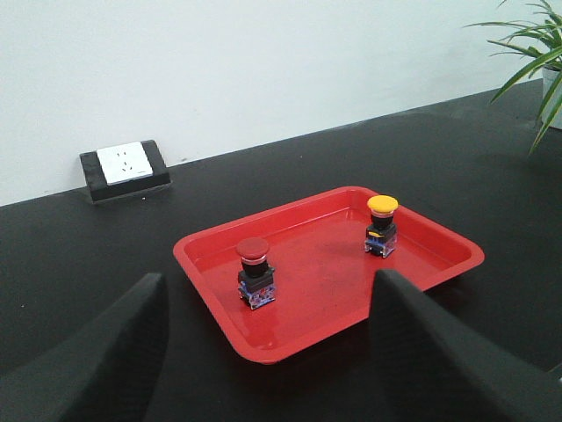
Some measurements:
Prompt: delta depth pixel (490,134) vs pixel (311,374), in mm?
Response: 574 mm.

